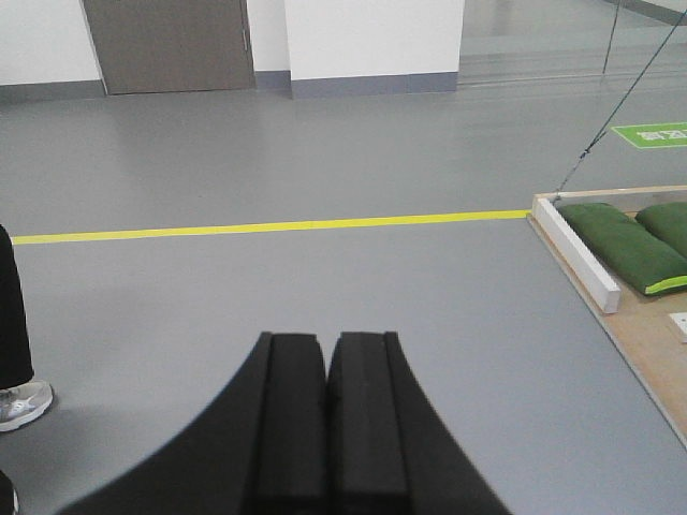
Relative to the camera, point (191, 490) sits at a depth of 86 mm.
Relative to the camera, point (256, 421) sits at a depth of 102 mm.
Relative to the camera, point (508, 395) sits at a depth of 1202 mm.
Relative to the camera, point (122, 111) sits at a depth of 3036 mm.
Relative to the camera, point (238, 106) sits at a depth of 2994 mm.
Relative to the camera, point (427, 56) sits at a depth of 2951 mm.
